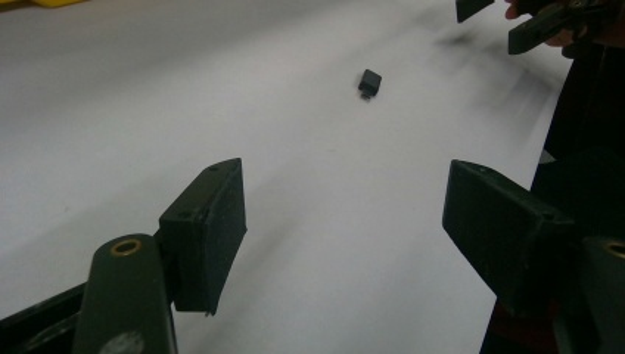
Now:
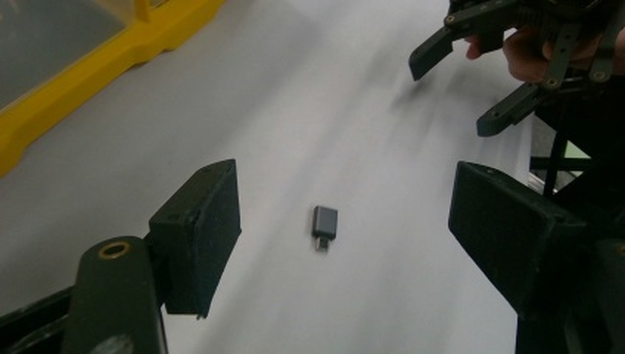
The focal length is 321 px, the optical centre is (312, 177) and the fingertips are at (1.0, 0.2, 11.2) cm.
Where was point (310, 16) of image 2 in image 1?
out of view
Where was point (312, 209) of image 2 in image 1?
[360, 74]
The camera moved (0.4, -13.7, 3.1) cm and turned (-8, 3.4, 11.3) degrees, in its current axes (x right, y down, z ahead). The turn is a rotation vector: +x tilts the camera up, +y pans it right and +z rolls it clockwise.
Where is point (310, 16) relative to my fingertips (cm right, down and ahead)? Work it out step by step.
In image 1: out of view, so can't triangulate
Depth by eye ≈ 29.0 cm
Right of the camera = (x - centre x) × depth / focal length = (310 - 312) × 29.0 / 321 = -0.2 cm
Down from the camera = (y - centre y) × depth / focal length = (16 - 177) × 29.0 / 321 = -14.5 cm
From the fingertips = (right, down, depth) - fingertips = (-0.2, -14.5, 29.0) - (1.0, 0.2, 11.2) = (-1.2, -14.7, 17.8) cm
Would the fingertips close on that exact spot? no
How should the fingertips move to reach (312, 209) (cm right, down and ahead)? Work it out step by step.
In image 1: (360, 74)
Lens distortion: small
Without the rotation = (360, 74) rotated by (8, -3.4, -11.3) degrees = (316, 17)
Disparity in y = 17 - 209 = -192 px
Pixels from centre = 17 - 177 = -160 px
Depth = (focal length × move down - pixels from centre × move ahead) / disparity = (321 × (-13.7) - (-160) × 3.1) / (-192) = (-4397.7 - (-496)) / (-192) = -3901.7 / (-192) = 20.3 cm
Right of the camera = (x - centre x) × depth / focal length = (312 - 312) × 20.3 / 321 = 0.0 cm
Down from the camera = (y - centre y) × depth / focal length = (209 - 177) × 20.3 / 321 = 2.0 cm
From the fingertips = (right, down, depth) - fingertips = (0.0, 2.0, 20.3) - (1.0, 0.2, 11.2) = (-1.0, 1.8, 9.1) cm
Would the fingertips close on that exact spot? no
